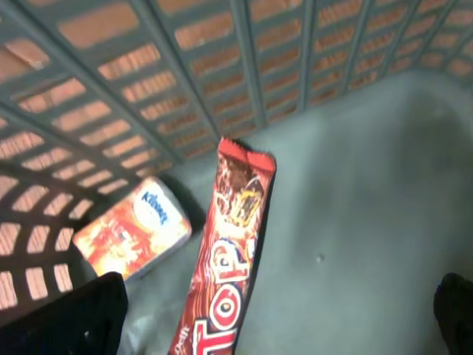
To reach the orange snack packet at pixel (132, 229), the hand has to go left.
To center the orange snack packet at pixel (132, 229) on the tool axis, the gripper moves 0.107 metres to the left and 0.064 metres down.
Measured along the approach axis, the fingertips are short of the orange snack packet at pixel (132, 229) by 0.121 metres.
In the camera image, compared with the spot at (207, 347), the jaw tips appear higher.
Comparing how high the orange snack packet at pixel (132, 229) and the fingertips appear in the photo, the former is higher.
